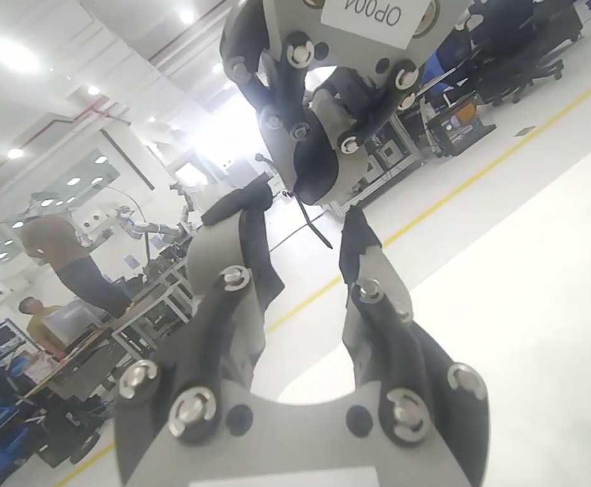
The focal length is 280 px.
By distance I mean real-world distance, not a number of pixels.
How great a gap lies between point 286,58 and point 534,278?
1.383 ft

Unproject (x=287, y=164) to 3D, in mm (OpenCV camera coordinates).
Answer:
(-4, -41, 141)

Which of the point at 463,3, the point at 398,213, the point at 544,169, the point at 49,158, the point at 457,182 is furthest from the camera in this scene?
the point at 49,158

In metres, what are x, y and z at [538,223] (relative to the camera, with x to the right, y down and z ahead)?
(0.379, -0.034, 0.423)

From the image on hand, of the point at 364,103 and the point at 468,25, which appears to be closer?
the point at 364,103

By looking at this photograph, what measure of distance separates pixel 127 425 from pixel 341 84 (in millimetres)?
144

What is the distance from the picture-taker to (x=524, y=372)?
0.928ft

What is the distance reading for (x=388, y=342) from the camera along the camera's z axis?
0.078 m

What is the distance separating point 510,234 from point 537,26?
3.810 meters

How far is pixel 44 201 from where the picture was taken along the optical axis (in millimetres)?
3670

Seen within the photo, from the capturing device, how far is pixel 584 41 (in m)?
2.991

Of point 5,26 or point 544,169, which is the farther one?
point 5,26

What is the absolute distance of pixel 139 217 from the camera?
396.3cm

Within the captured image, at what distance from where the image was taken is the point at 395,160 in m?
3.200

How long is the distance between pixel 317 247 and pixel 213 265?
316.3cm

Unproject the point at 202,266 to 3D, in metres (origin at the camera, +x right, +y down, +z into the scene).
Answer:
(-0.034, 0.008, 0.107)

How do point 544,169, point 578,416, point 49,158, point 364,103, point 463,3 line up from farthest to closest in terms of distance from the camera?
point 49,158
point 544,169
point 578,416
point 364,103
point 463,3

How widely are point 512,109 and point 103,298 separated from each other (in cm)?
495.7

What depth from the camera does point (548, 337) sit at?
29.3 centimetres

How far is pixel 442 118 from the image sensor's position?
276.6cm

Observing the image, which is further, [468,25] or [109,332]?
[109,332]

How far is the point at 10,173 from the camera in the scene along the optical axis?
179.97 inches

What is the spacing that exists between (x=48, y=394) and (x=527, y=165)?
473.5 cm
